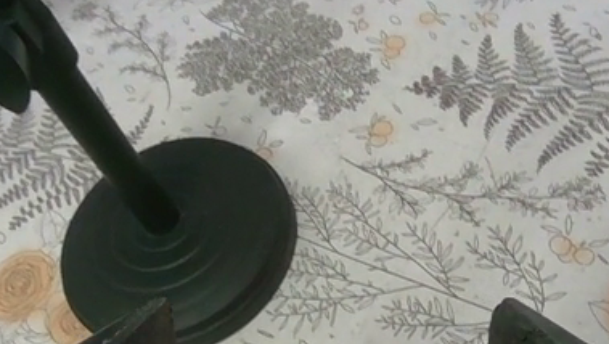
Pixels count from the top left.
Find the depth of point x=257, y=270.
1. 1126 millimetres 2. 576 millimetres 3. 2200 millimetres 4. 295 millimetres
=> 4. 295 millimetres
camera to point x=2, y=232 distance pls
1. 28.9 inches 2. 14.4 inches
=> 2. 14.4 inches
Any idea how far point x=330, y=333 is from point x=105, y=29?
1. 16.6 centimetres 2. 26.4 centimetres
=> 2. 26.4 centimetres
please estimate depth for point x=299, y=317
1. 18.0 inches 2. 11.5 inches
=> 2. 11.5 inches
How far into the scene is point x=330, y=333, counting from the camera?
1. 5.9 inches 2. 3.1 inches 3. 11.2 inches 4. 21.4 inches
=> 3. 11.2 inches
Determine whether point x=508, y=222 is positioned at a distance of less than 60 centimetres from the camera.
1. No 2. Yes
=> 2. Yes
